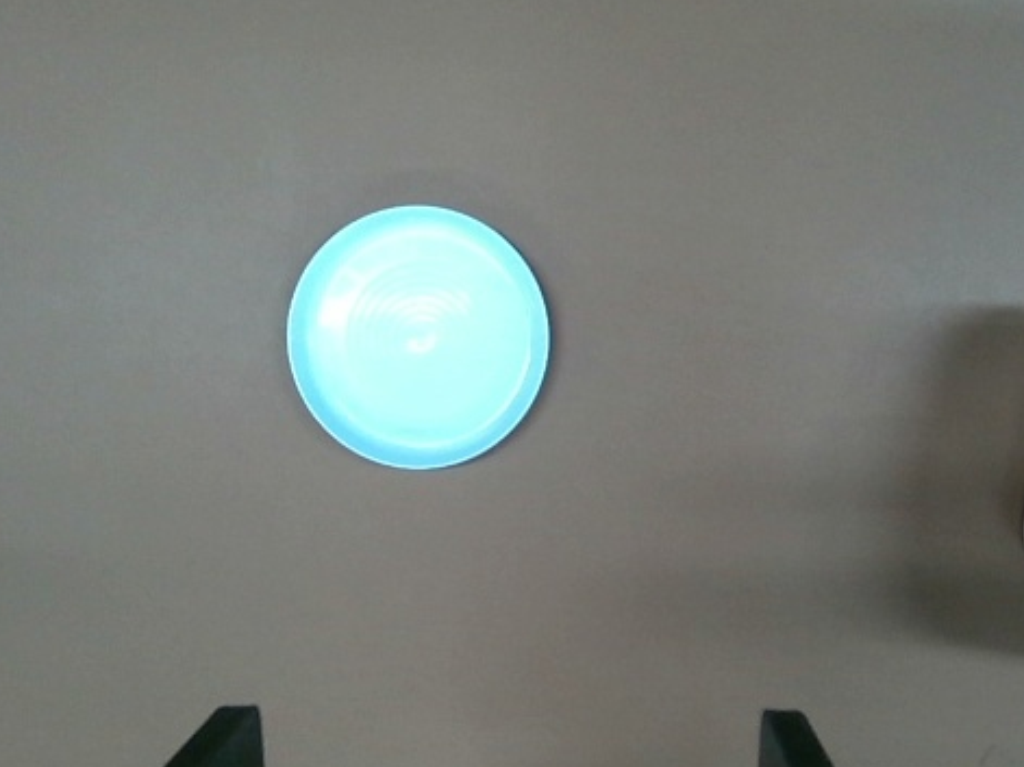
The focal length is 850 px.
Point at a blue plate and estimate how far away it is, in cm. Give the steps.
Position in the image: (418, 337)
Opposite edges: (418, 207), (418, 468)
Size in the image = 468 - 207 = 261 px
Actual size: about 18.5 cm
Depth = focal length * actual size / size in the image = 850 * 18.5 / 261 = 60.2 cm
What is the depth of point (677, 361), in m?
0.616
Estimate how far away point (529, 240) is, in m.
0.608
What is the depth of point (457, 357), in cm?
60.7
